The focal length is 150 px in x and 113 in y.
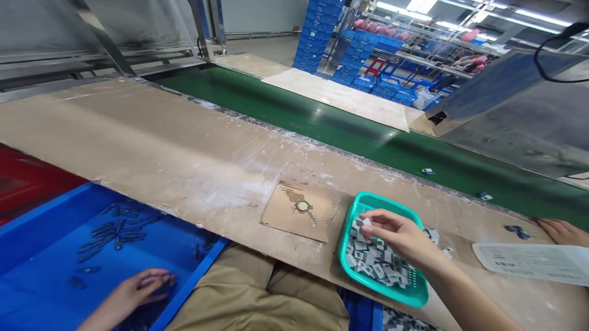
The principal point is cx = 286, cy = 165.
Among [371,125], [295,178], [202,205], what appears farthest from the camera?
[371,125]

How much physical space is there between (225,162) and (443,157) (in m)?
0.863

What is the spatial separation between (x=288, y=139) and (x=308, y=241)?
37.9 cm

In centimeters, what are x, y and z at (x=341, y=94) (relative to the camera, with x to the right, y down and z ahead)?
(31.8, -54.9, 85.0)

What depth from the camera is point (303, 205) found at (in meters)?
0.339

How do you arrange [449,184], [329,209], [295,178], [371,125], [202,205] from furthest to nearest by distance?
1. [371,125]
2. [449,184]
3. [295,178]
4. [329,209]
5. [202,205]

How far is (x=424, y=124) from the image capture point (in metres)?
0.837

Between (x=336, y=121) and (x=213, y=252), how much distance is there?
71.3cm

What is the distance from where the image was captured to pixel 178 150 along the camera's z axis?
380mm

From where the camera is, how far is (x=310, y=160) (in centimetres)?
44.7

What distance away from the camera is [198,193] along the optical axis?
322mm

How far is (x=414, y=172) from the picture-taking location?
1.681 ft

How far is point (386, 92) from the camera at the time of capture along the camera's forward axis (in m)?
2.694

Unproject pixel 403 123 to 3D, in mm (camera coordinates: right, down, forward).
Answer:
(615, -292, 770)

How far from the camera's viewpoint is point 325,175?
42.5 centimetres

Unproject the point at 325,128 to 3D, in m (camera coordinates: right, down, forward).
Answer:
(0.156, -0.196, 0.582)

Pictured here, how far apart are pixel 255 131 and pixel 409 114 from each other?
3.214 feet

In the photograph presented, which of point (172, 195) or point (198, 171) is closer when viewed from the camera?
point (172, 195)

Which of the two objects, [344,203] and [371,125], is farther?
[371,125]

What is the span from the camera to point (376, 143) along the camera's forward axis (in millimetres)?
589

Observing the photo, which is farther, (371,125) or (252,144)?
(371,125)

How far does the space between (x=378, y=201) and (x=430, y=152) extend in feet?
1.710

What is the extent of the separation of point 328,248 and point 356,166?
31.5cm
